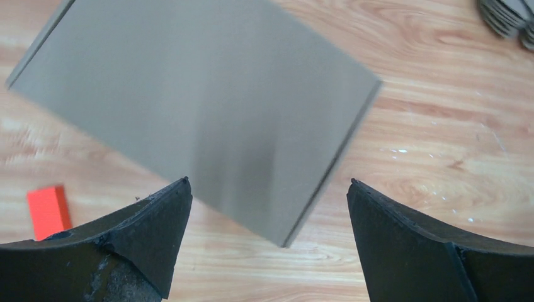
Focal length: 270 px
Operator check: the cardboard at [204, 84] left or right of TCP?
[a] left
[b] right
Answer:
[a] left
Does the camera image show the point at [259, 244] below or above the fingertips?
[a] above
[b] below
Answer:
[b] below
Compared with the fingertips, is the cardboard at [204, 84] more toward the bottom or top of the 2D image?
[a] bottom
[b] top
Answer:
[b] top
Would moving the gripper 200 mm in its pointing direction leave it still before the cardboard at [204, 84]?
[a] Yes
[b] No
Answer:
[b] No
